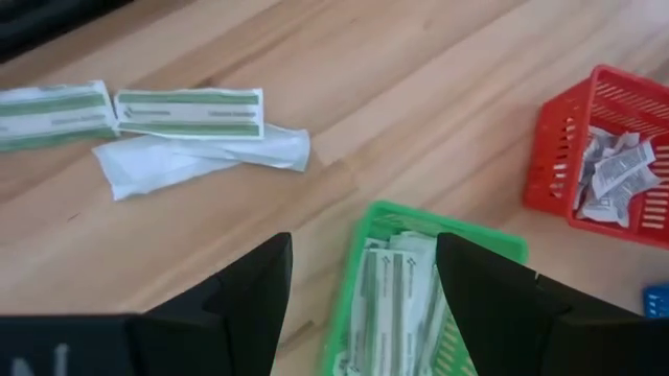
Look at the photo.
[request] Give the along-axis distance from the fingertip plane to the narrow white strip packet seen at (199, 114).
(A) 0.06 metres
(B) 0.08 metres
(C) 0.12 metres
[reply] C
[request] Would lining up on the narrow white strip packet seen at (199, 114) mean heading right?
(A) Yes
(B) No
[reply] B
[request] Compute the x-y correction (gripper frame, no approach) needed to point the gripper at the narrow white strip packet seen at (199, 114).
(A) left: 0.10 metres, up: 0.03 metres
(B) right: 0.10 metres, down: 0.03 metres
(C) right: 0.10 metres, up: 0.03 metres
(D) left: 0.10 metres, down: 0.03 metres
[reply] A
